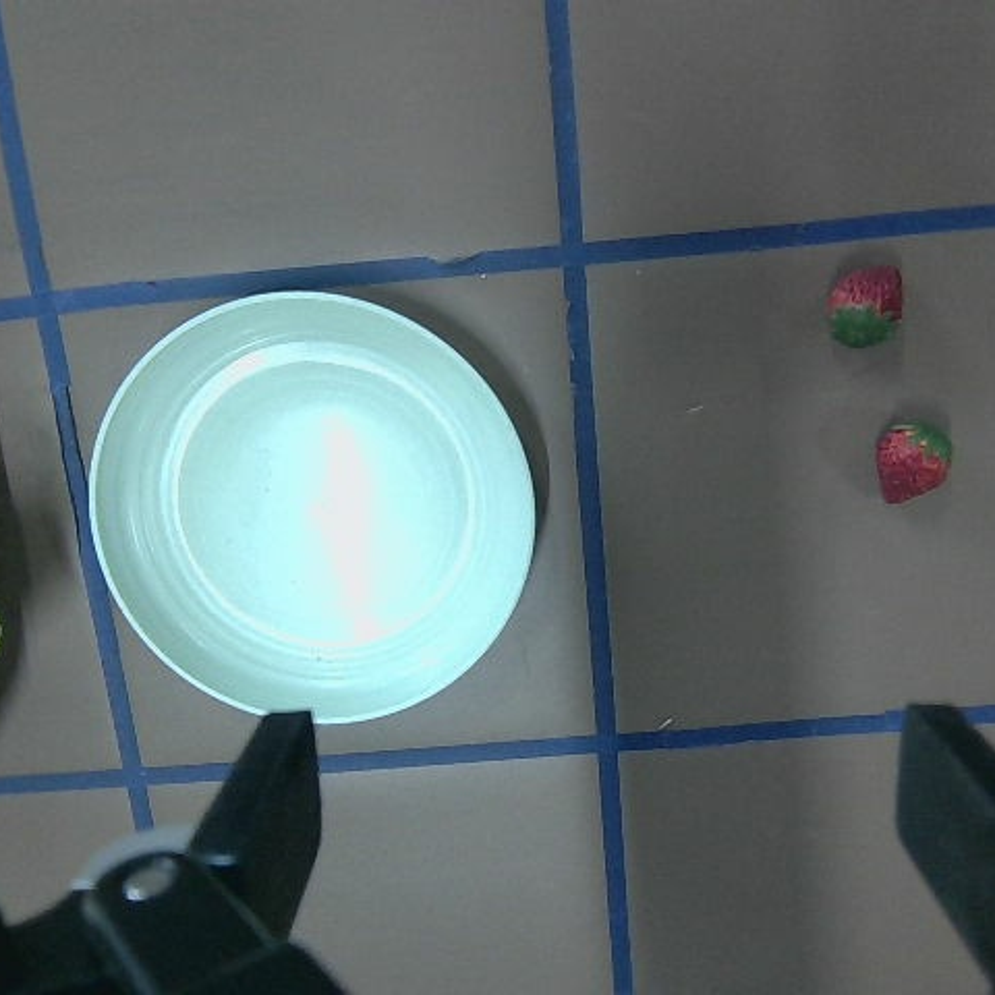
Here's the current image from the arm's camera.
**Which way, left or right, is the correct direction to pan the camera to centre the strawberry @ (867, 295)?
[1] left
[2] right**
[2]

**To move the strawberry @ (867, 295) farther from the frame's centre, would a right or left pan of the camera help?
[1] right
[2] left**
[2]

